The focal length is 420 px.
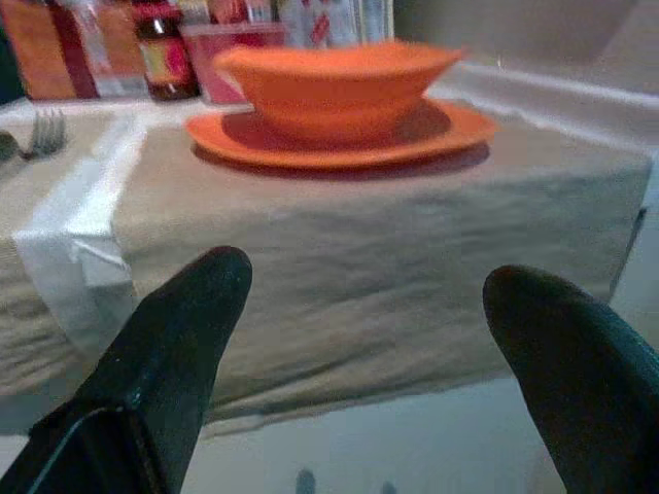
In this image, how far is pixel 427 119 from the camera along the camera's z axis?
0.32 m

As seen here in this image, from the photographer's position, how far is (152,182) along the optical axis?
0.26m

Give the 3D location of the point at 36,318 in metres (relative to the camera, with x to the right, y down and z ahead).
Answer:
(-0.164, 0.039, 0.227)

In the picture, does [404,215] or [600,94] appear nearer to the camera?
[404,215]

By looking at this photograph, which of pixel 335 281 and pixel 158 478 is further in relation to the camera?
pixel 335 281

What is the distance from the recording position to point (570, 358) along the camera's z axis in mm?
70

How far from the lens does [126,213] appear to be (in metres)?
0.22

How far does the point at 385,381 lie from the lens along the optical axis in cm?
34.2

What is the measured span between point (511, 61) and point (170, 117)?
35.3cm

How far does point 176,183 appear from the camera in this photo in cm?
25.1

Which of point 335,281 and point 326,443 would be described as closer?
point 335,281

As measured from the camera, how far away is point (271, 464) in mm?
375

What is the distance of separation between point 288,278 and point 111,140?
218 mm

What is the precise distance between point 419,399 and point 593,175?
23.1cm

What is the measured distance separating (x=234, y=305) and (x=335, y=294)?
178mm

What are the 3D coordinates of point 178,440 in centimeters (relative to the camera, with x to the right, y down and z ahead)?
(-2.5, 3.2, 6.7)

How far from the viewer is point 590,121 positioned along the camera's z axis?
31.5 centimetres

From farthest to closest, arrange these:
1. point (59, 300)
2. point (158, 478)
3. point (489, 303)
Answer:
point (59, 300) > point (489, 303) > point (158, 478)

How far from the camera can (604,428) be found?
62 mm

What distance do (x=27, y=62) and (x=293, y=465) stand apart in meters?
0.60

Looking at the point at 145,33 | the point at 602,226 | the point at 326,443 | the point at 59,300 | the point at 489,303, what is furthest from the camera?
the point at 145,33

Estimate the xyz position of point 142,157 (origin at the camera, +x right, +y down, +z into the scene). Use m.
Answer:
(-0.140, -0.065, 0.302)
